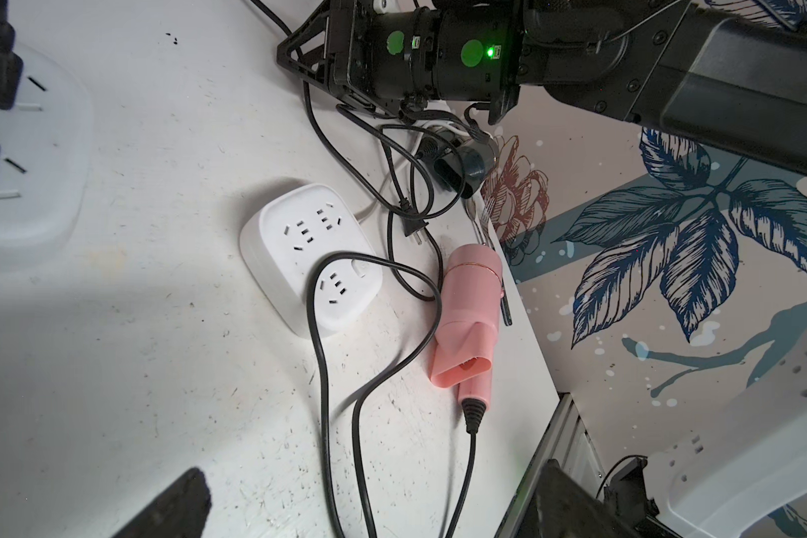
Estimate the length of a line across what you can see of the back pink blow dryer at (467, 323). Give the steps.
Real size ~ 16.7 cm
Endpoints: (458, 401), (477, 244)
Size in pixels = sqrt((477 - 458)**2 + (401 - 244)**2) = 158 px
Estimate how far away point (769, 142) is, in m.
0.18
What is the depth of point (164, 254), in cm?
19.5
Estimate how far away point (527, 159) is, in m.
0.64
